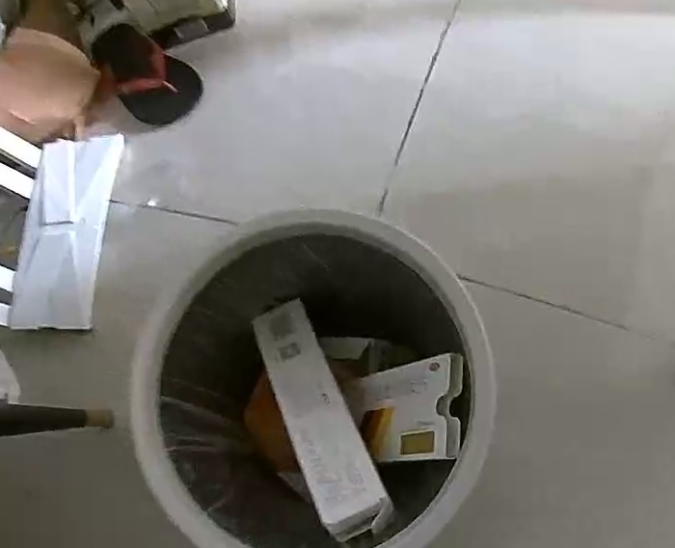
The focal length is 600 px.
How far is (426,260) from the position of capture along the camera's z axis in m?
0.382

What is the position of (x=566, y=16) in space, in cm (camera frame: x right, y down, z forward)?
(28.1, -36.4, 71.3)

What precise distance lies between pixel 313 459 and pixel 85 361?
0.438 metres

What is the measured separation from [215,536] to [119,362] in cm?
38.4

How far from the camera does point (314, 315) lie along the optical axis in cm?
53.3

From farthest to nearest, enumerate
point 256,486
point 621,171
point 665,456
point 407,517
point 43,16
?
point 43,16 → point 621,171 → point 665,456 → point 256,486 → point 407,517

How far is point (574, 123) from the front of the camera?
2.203ft

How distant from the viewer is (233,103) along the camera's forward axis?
75.8cm

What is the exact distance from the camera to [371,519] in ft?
1.217

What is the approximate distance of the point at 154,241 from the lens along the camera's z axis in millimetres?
727

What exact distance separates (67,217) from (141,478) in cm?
34.6

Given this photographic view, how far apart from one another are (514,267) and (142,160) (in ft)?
1.619

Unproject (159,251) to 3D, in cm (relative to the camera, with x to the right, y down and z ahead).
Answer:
(-22.1, -3.6, 72.2)

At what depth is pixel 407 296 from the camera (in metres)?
0.434

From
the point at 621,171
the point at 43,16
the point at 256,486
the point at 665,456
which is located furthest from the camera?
the point at 43,16

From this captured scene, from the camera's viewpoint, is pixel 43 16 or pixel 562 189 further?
pixel 43 16

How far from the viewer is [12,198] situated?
2.444 feet

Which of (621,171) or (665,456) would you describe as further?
(621,171)

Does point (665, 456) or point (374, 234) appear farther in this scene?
point (665, 456)

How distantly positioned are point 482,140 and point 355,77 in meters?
0.182

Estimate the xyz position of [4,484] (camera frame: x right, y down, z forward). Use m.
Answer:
(-0.472, 0.248, 0.694)

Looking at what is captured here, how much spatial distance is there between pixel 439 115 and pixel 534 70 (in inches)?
5.40

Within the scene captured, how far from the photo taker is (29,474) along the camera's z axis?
68.9cm
